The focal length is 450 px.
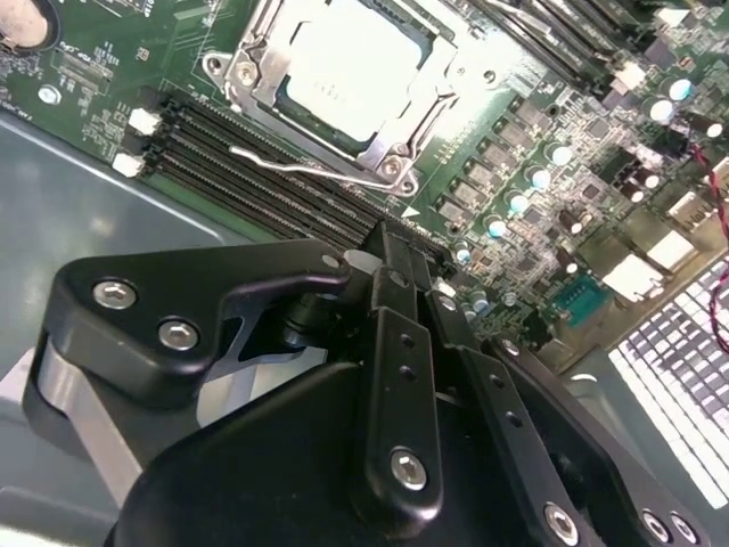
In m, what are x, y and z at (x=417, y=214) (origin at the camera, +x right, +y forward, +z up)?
(0.026, 0.215, 0.026)

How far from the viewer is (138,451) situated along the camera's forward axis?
63 mm

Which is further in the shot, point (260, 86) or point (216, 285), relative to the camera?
point (260, 86)

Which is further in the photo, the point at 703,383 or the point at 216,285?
the point at 703,383

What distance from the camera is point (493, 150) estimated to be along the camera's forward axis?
193 mm

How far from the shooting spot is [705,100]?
0.190 metres

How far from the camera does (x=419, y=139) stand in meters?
0.192

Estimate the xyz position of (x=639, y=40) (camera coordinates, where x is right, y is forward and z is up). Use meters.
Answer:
(0.103, 0.165, 0.085)

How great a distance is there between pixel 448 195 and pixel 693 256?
0.110 m

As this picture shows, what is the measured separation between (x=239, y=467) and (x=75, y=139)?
0.629ft

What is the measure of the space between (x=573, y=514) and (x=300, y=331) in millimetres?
68

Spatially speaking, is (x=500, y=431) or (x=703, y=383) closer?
(x=500, y=431)

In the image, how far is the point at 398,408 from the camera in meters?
0.075

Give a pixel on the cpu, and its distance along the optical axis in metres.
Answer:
[341,70], 0.174 metres

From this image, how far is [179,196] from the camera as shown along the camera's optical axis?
0.679ft

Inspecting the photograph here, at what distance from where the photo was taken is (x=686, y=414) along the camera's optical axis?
6.73 inches

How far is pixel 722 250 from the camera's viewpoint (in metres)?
0.188

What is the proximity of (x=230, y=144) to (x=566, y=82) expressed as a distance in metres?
0.143
